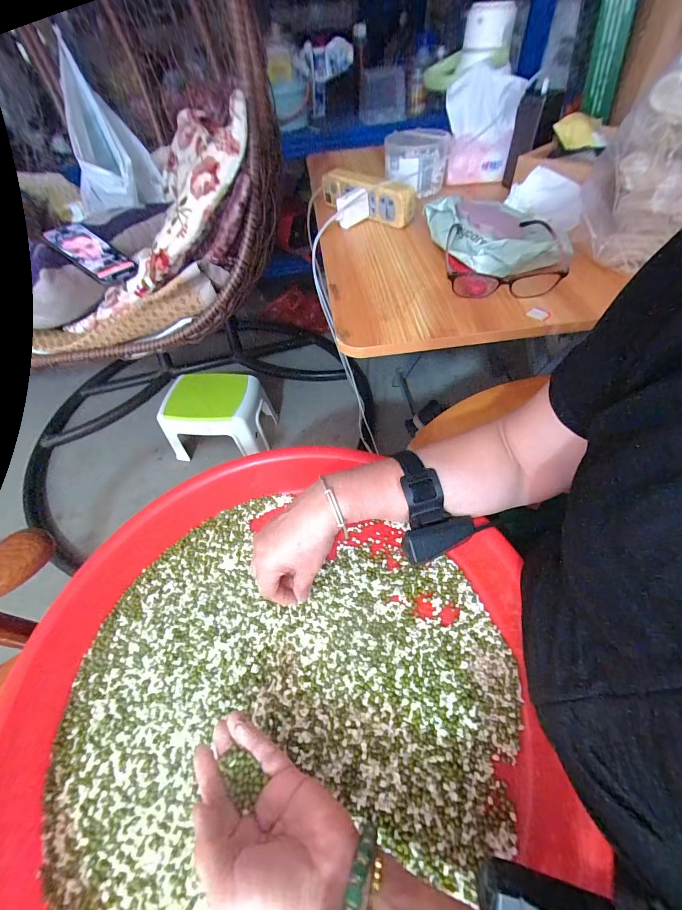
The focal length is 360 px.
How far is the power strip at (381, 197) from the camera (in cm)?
62.3
